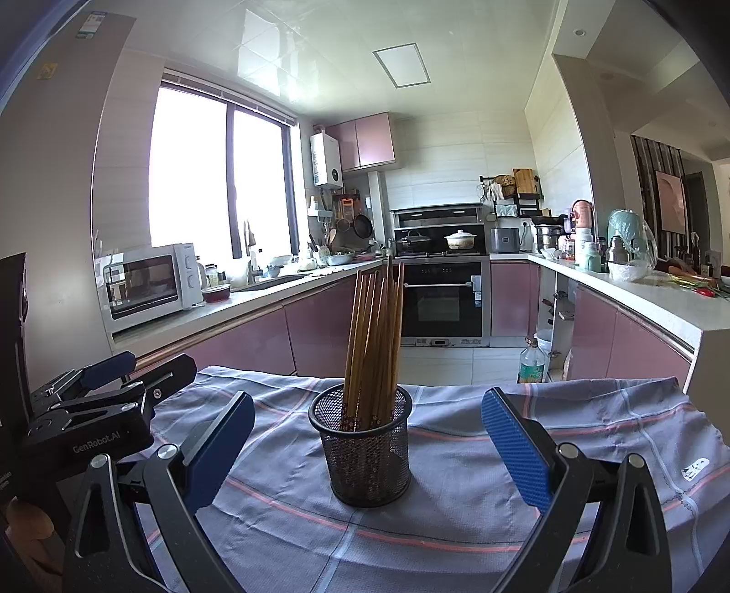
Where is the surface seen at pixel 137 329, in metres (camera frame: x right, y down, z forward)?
(-0.726, 0.043, 0.670)

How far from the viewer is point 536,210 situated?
7.209ft

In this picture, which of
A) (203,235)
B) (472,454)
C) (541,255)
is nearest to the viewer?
(472,454)

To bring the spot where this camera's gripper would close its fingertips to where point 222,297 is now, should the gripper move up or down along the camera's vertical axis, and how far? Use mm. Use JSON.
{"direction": "up", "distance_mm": 113}

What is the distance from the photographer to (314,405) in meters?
0.237

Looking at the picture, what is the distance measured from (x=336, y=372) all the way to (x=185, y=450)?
159.1 cm

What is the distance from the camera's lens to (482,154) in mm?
2270

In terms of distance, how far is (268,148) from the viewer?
193.9 centimetres

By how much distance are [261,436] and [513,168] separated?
2.926 m

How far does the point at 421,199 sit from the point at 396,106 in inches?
39.57

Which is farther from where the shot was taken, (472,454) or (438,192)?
(438,192)

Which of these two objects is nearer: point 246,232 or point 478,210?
point 246,232

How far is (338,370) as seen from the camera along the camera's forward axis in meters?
1.642

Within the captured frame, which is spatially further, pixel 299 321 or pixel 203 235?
pixel 203 235

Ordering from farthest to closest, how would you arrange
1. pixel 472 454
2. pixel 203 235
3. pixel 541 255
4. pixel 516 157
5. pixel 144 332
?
pixel 516 157, pixel 541 255, pixel 203 235, pixel 144 332, pixel 472 454

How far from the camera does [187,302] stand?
34.53 inches

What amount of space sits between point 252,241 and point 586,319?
1657 millimetres

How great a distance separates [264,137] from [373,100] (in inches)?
40.58

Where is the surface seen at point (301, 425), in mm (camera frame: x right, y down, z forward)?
(-87, 148, 350)

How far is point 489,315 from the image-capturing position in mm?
2167

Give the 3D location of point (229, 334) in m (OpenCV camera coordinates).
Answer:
(-0.458, 0.061, 0.861)

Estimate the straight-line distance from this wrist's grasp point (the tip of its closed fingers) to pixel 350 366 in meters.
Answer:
0.145

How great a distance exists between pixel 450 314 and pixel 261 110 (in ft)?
7.616

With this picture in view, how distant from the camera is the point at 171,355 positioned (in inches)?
25.50

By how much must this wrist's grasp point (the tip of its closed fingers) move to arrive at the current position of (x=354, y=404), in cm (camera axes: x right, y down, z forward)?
(-1.2, 4.7, 12.6)

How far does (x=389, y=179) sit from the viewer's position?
2.673 meters

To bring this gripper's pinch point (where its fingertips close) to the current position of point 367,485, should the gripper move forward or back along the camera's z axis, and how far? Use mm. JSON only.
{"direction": "forward", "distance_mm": 84}
